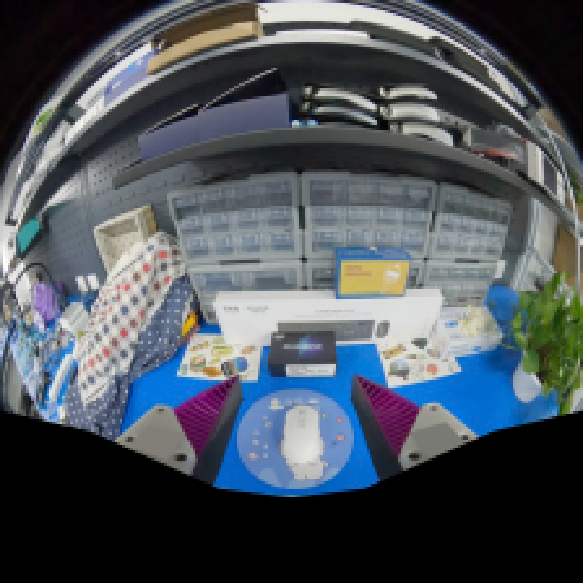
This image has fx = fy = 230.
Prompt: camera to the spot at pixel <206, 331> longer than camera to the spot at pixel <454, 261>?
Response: Yes

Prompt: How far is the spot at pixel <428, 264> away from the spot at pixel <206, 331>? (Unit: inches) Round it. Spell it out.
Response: Twenty-four inches

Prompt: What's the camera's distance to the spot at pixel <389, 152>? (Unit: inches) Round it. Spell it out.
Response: Eighteen inches

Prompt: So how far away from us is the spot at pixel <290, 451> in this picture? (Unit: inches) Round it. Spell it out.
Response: Twelve inches

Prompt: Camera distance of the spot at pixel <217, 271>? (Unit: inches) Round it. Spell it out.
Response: Twenty inches

